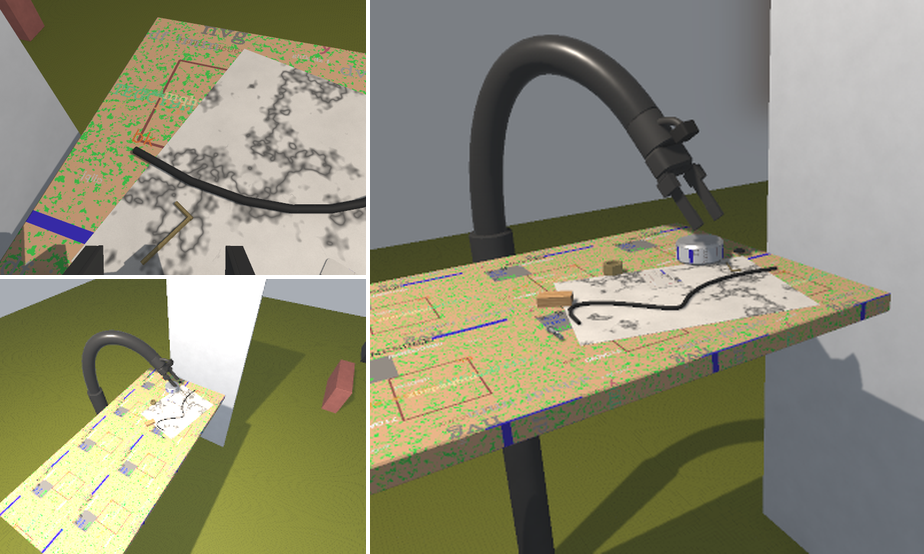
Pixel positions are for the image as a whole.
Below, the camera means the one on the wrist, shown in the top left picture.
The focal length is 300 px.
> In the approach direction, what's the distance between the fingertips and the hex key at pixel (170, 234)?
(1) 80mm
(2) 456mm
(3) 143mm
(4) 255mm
(1)
